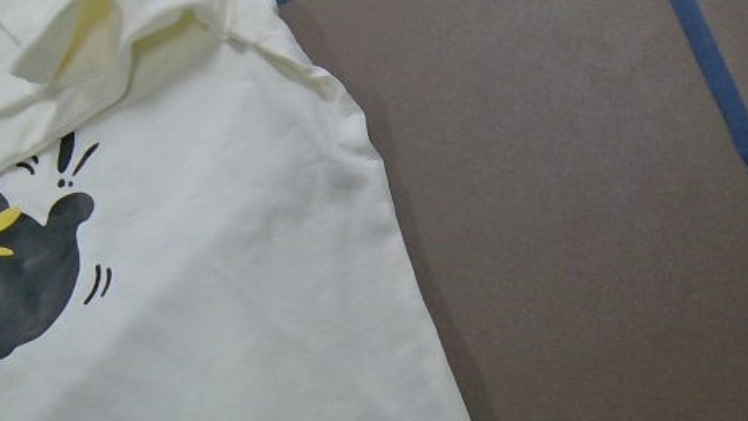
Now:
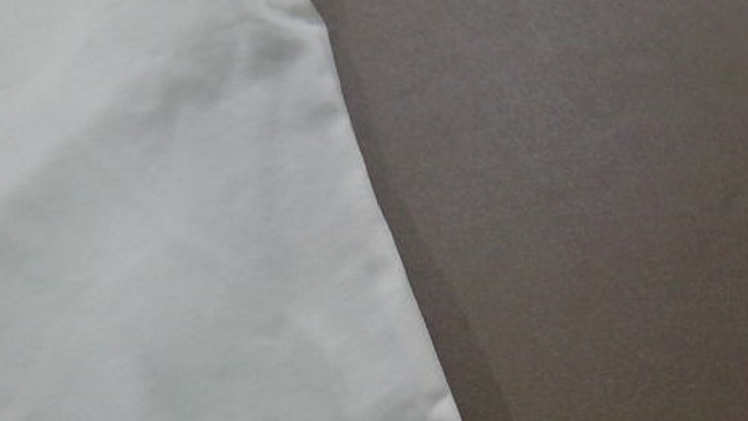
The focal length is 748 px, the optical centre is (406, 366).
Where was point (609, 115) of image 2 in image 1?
[597, 230]
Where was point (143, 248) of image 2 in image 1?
[253, 335]
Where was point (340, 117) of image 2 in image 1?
[395, 233]
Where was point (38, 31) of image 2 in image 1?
[167, 166]
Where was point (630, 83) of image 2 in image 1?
[613, 204]
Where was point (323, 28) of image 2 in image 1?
[380, 163]
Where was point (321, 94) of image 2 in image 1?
[380, 216]
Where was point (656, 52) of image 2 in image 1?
[634, 179]
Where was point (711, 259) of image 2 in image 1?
[673, 343]
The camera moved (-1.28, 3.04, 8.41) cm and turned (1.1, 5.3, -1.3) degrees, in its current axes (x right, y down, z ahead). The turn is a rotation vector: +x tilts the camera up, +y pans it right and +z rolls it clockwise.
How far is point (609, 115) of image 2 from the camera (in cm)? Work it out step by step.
Match in image 1: (597, 230)
Lens distortion: small
With the camera's turn undone = (597, 230) rotated by (-1.1, -5.3, 1.3) degrees = (527, 251)
Shift in y = 251 − 115 = 136 px
Pixels from centre = 251 − 366 = -115 px
Depth = (focal length × move down − pixels from centre × move ahead) ÷ shift = (748 × 3.04 − (-115) × 8.41) ÷ 136 = (2273.92 − (-967.15)) ÷ 136 = 3241.07 ÷ 136 = 23.8 cm
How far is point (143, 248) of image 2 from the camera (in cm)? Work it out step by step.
Match in image 1: (253, 335)
Lens distortion: small
With the camera's turn undone = (253, 335) rotated by (-1.1, -5.3, 1.3) degrees = (180, 344)
Shift in y = 344 − 248 = 96 px
Pixels from centre = 344 − 366 = -22 px
Depth = (focal length × move down − pixels from centre × move ahead) ÷ shift = (748 × 3.04 − (-22) × 8.41) ÷ 96 = (2273.92 − (-185.02)) ÷ 96 = 2458.94 ÷ 96 = 25.6 cm
